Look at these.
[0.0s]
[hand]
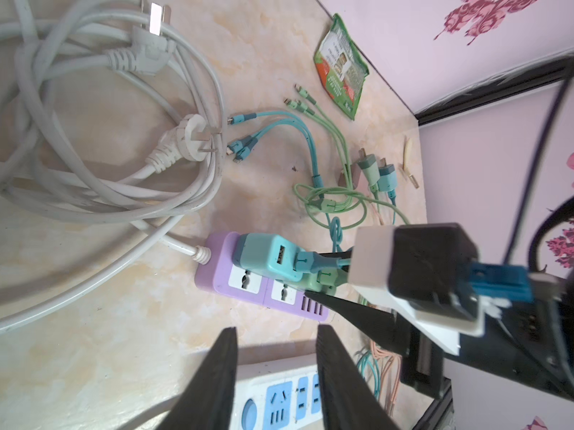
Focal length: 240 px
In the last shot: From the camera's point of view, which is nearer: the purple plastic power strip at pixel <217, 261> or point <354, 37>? purple plastic power strip at pixel <217, 261>
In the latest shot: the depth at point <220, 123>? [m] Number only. 0.233
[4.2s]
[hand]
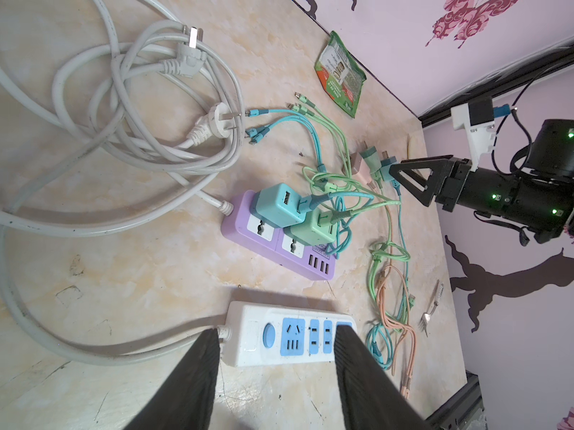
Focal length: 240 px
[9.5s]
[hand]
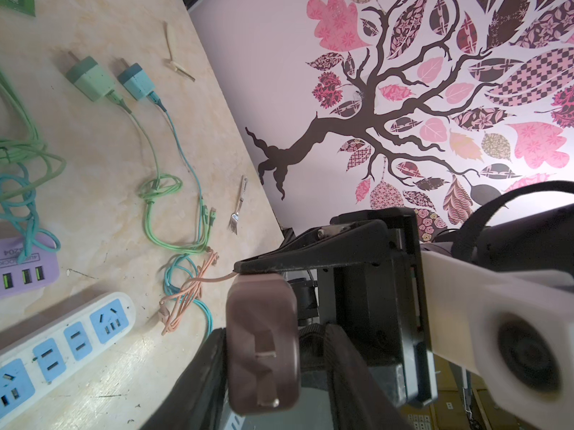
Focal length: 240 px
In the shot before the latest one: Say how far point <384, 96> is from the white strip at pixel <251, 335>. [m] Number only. 0.639
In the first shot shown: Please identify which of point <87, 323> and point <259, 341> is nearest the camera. point <87, 323>
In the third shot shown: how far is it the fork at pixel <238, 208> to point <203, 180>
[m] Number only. 0.116
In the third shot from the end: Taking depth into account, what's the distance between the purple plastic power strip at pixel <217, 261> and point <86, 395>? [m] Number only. 0.110
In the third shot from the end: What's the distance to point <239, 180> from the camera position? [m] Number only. 0.250
